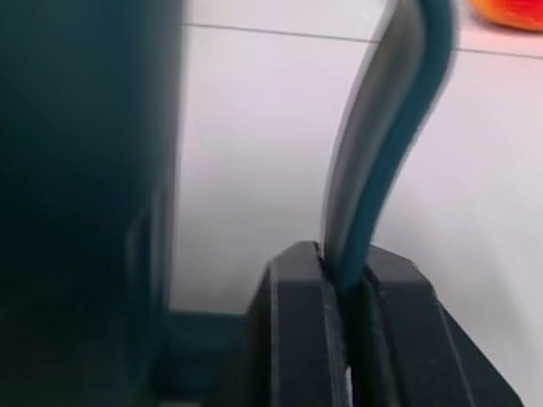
(1) Please tell me the depth of the point at (231, 376) as seen from the camera. Measure in cm.
Solution: 6.4 cm
(2) how much farther is the point at (531, 61) compared to the point at (393, 346)
Measure in cm.
Solution: 19.1 cm
(3) i need the depth for the point at (445, 35)
Measure in cm.
Solution: 6.5 cm
